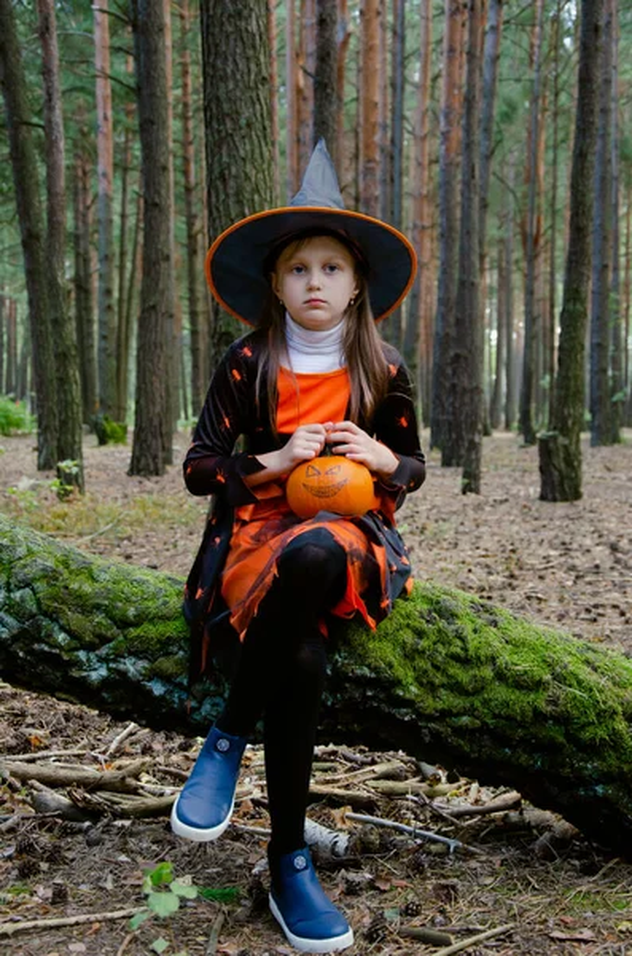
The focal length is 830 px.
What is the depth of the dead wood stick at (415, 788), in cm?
330.9
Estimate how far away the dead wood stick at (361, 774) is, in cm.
347.3
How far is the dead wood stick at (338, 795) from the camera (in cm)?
315.8
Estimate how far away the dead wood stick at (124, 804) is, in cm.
293.6
